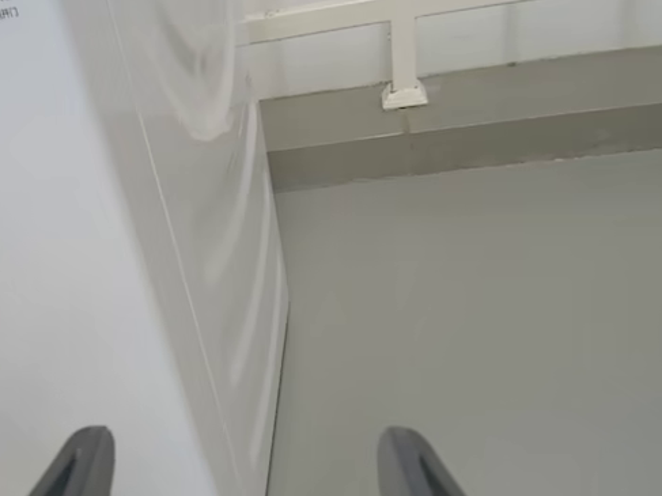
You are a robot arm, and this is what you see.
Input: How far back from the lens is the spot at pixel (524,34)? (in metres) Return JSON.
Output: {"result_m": 1.223}
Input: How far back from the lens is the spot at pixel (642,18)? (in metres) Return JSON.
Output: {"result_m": 1.211}
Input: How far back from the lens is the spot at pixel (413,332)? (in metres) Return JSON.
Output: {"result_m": 0.765}
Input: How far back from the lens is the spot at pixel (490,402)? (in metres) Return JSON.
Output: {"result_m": 0.657}
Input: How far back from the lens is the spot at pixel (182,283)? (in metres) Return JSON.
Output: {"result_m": 0.372}
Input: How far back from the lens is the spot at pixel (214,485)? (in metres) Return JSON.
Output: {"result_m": 0.407}
